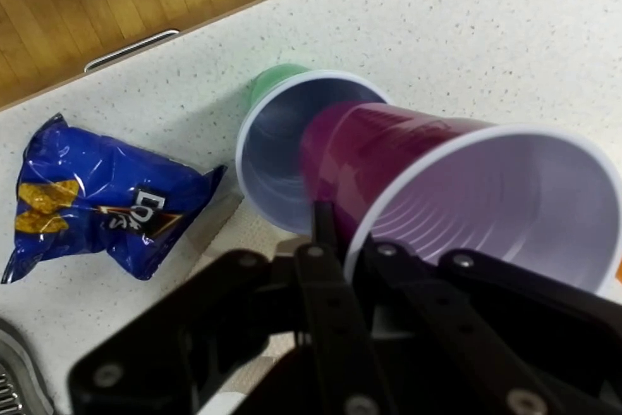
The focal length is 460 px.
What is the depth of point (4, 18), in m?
1.134
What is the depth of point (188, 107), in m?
0.348
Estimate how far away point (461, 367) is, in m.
0.078
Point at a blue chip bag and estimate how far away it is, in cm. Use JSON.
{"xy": [102, 197], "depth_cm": 32.5}
